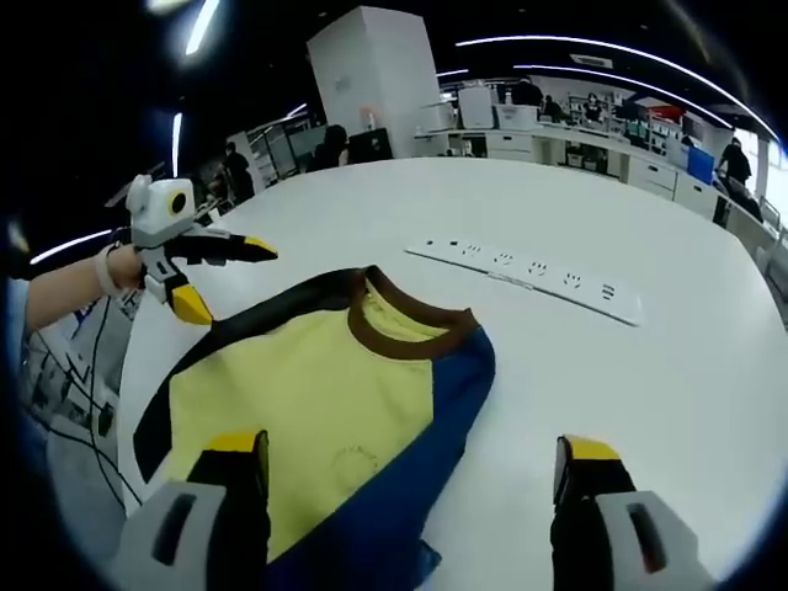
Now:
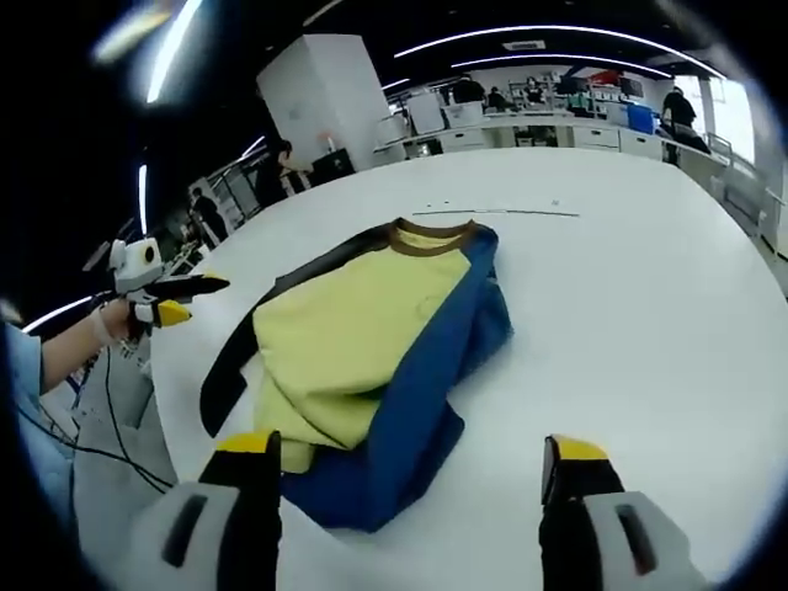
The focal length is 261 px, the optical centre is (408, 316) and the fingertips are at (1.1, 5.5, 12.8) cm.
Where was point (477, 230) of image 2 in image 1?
[467, 336]
